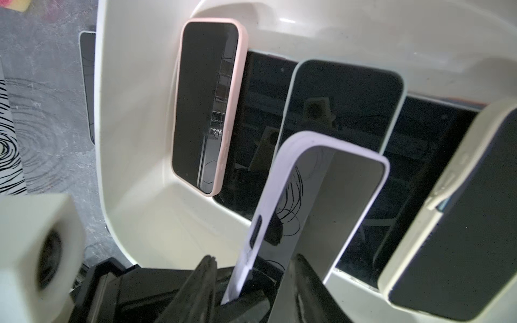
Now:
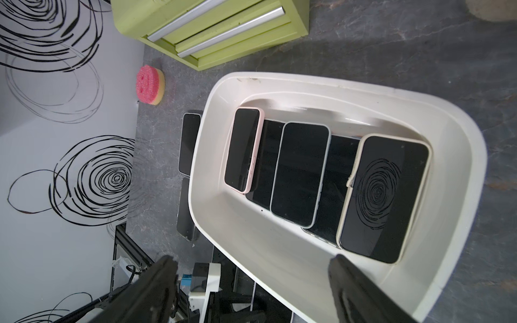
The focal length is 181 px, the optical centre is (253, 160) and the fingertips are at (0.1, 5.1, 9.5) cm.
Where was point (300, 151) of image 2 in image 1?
[328, 124]
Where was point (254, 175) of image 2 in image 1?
[229, 162]
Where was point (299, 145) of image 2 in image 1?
[327, 111]
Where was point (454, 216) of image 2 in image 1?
out of view
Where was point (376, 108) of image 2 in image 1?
out of view
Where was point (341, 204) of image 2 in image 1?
[394, 226]
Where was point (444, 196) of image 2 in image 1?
out of view
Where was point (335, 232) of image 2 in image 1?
[377, 273]
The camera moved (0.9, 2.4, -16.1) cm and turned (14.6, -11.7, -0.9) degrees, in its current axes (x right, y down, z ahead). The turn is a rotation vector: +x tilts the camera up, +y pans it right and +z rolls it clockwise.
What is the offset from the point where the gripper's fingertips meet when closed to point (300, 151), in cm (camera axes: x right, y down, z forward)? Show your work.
Match in image 1: (328, 124)
Lens distortion: small
Without the rotation = (328, 124) rotated by (-14.6, 11.7, 0.9) degrees = (374, 171)
Shift in x = 374 - 300 = 74 px
Pixels from centre = 374 - 253 = 121 px
Depth = (focal length * move right - pixels from centre * move ahead) / shift = (181 * 0.9 - 121 * (-16.1)) / 74 = (162.9 - (-1948.1)) / 74 = 2111 / 74 = 28.5 cm
Right of the camera = (x - centre x) * depth / focal length = (300 - 253) * 28.5 / 181 = 7.4 cm
Down from the camera = (y - centre y) * depth / focal length = (151 - 160) * 28.5 / 181 = -1.4 cm
Offset = (right, down, depth) - fingertips = (7.4, -1.4, 28.5) - (0.1, 5.1, 9.5) = (7.3, -6.5, 19.0) cm
Would closing now pinch that exact spot? no
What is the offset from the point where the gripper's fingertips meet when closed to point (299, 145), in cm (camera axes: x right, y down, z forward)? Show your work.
Match in image 1: (327, 111)
Lens distortion: small
Without the rotation = (327, 111) rotated by (-14.6, 11.7, 0.9) degrees = (372, 157)
Shift in x = 372 - 299 = 73 px
Pixels from centre = 372 - 253 = 119 px
Depth = (focal length * move right - pixels from centre * move ahead) / shift = (181 * 0.9 - 119 * (-16.1)) / 73 = (162.9 - (-1915.9)) / 73 = 2078.8 / 73 = 28.5 cm
Right of the camera ~ 7.3 cm
Down from the camera ~ -2.2 cm
Offset = (right, down, depth) - fingertips = (7.3, -2.2, 28.5) - (0.1, 5.1, 9.5) = (7.2, -7.3, 19.0) cm
Would closing now pinch that exact spot? no
